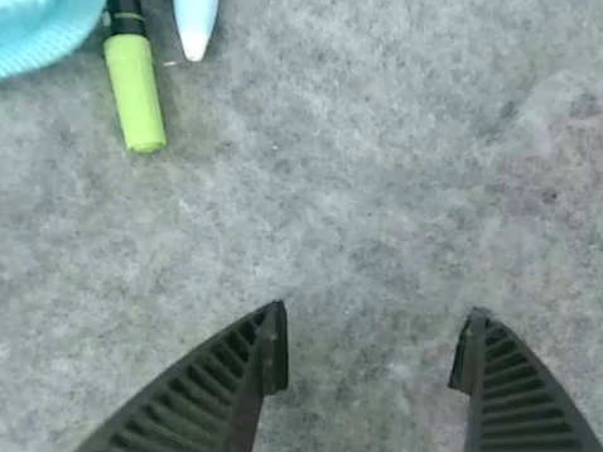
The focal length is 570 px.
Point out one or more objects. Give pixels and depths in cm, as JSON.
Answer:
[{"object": "green-tipped pen", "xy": [133, 91], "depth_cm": 13.3}]

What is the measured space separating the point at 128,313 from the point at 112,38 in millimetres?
63

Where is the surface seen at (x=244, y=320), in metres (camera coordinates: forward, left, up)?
(0.118, 0.012, -0.019)

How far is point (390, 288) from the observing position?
14.0 cm

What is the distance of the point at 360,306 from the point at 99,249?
0.063m

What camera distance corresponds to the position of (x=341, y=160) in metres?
0.142

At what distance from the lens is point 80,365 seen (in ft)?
0.432

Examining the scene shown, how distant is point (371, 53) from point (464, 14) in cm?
2.8

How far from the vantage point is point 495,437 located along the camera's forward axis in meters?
0.088

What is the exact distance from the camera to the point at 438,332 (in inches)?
5.51

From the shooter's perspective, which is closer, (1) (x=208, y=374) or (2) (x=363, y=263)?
(1) (x=208, y=374)

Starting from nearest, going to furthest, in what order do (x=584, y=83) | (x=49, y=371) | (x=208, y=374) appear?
(x=208, y=374) → (x=49, y=371) → (x=584, y=83)

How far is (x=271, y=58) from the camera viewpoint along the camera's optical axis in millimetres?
143

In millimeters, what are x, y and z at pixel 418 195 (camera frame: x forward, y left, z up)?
(143, -30, 8)

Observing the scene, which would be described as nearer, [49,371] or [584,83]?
[49,371]

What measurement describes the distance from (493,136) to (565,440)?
0.272ft

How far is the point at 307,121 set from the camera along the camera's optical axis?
0.142 m

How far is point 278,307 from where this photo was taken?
4.90 inches
